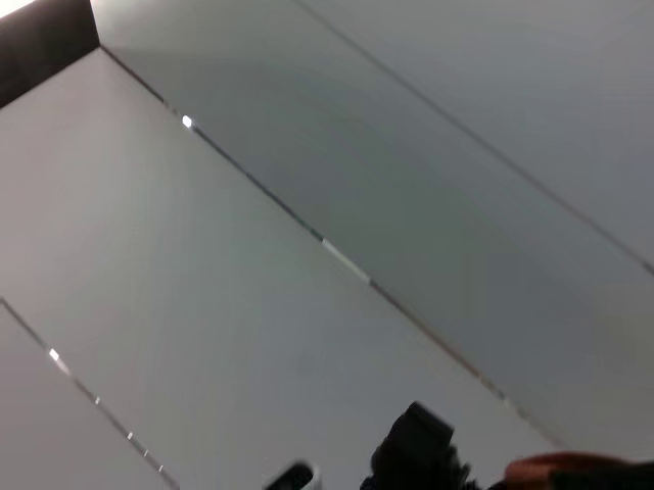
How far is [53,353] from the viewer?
2.867 ft

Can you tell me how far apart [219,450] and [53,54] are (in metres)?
1.72

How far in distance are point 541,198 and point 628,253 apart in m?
0.10

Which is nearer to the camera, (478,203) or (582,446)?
(478,203)

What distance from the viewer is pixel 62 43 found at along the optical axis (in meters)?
2.09

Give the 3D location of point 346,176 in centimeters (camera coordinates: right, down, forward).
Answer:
(1.8, -9.8, 85.8)

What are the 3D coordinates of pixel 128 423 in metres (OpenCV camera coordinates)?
(-0.280, 0.241, 0.851)

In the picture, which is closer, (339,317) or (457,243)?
(457,243)

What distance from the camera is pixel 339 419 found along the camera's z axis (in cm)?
89.2

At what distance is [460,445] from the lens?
35.41 inches

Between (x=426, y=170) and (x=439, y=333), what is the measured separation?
29.2 centimetres

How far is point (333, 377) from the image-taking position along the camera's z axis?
917mm

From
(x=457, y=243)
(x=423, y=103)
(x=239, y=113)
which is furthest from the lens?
(x=239, y=113)

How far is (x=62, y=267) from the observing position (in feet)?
3.05

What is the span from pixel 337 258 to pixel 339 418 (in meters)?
0.25

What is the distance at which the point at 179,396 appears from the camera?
875 millimetres

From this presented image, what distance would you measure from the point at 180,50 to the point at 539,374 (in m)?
0.70

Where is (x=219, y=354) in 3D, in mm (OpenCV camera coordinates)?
(-168, 159, 908)

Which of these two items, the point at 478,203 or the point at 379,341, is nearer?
the point at 478,203

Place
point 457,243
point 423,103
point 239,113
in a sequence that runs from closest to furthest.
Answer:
point 423,103 < point 457,243 < point 239,113

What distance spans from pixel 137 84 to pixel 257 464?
0.68 meters

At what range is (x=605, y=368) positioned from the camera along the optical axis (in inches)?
30.43

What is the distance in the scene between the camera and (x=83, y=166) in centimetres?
100.8
